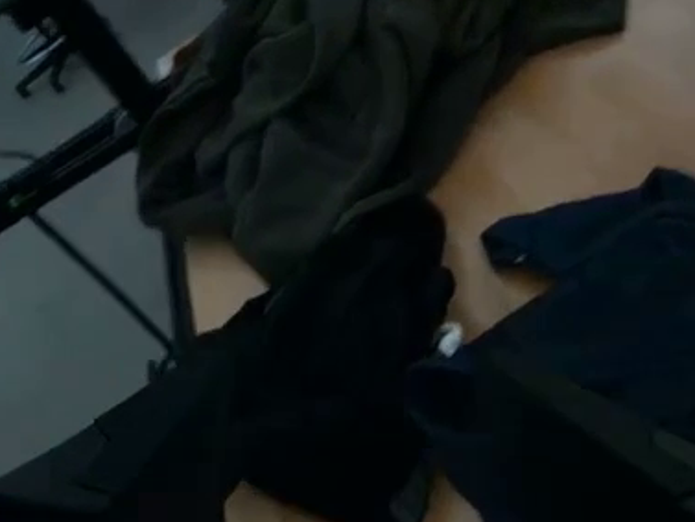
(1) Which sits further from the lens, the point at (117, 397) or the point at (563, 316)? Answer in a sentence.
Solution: Given the point at (563, 316) and the point at (117, 397), the farther one from the lens is the point at (117, 397).
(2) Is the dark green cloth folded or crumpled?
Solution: crumpled
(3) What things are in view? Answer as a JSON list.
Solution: ["dark green garment", "black garment", "navy garment", "wooden table", "black metal frame", "gripper jaws", "grey floor", "small white object"]
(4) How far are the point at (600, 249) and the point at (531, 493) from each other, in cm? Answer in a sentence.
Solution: The distance from the point at (600, 249) to the point at (531, 493) is 22.8 cm.
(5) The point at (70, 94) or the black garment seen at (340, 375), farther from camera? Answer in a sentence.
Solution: Measured from the camera, the farther of the point at (70, 94) and the black garment seen at (340, 375) is the point at (70, 94).
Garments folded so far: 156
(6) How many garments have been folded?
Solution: 156 garments
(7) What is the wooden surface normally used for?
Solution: It is a tabletop, used for putting things on and working at.
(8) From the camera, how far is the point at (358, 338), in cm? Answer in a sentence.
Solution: Judging by eye, the point at (358, 338) is 32.8 cm from the camera.
